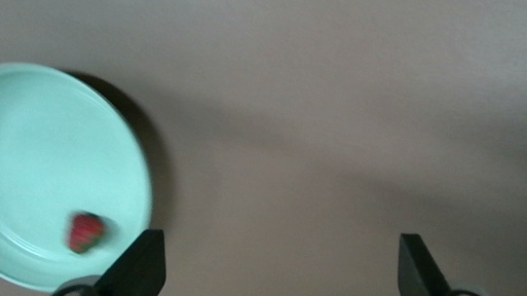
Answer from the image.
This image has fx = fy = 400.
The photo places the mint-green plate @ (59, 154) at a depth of 34.9 cm.
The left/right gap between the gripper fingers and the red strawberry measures 18.0 cm left.
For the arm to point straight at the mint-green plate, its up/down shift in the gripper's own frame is 0.2 cm up.
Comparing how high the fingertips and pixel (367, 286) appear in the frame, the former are higher.
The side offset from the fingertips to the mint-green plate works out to 20.9 cm left.
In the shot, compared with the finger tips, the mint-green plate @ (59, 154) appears higher.
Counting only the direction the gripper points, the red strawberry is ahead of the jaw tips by 17.4 cm.
